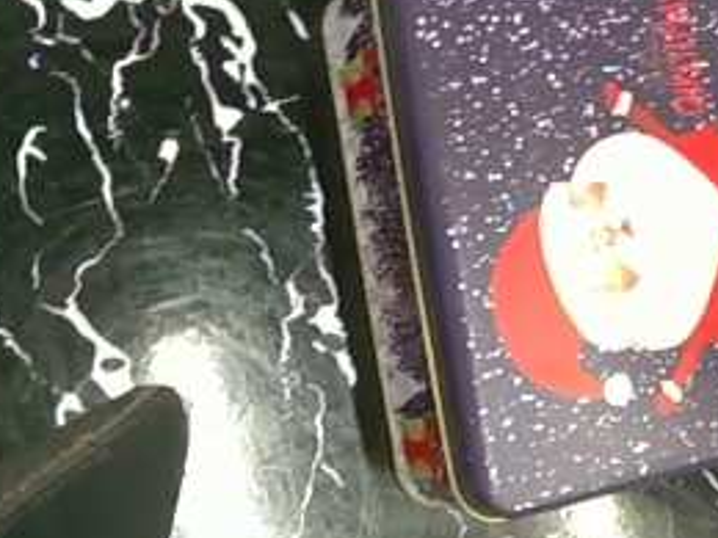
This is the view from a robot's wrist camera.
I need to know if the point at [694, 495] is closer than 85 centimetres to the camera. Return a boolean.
true
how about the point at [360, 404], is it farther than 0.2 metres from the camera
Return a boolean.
true
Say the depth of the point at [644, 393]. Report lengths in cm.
~30.8 centimetres
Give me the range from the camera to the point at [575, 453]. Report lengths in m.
~0.299 metres
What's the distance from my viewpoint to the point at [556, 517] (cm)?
~36.5 centimetres
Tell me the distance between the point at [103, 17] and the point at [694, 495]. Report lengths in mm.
~259 millimetres
